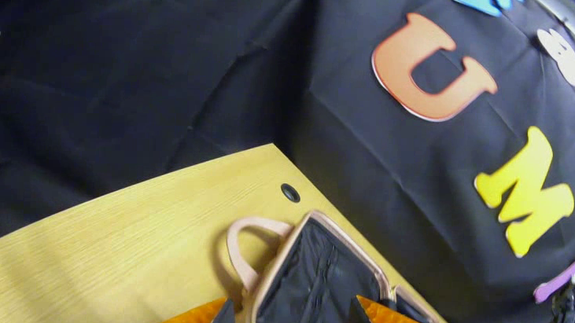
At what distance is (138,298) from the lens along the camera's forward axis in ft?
0.532

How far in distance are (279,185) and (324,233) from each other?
0.544ft

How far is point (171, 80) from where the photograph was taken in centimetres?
55.8

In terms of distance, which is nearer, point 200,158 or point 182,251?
point 182,251

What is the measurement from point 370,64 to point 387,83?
67mm

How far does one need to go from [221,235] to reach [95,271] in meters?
0.169

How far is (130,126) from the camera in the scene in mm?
578

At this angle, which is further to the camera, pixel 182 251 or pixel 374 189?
pixel 374 189

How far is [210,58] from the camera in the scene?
0.569 meters

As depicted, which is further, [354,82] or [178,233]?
[354,82]

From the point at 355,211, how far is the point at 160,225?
50.7 cm

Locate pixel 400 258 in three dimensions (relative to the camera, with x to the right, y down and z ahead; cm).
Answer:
(32.3, 30.5, 60.2)

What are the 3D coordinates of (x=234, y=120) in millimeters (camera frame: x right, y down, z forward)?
(-148, -134, 686)

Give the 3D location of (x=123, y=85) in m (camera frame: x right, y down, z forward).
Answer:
(-0.407, -0.234, 0.499)

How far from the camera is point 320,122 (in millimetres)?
610

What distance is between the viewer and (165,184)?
295 mm

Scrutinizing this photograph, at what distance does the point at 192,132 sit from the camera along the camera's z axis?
0.685m

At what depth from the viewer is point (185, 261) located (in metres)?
0.231

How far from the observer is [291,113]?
63.3 cm

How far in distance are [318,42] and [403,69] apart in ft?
0.733

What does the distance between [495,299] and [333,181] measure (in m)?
0.742
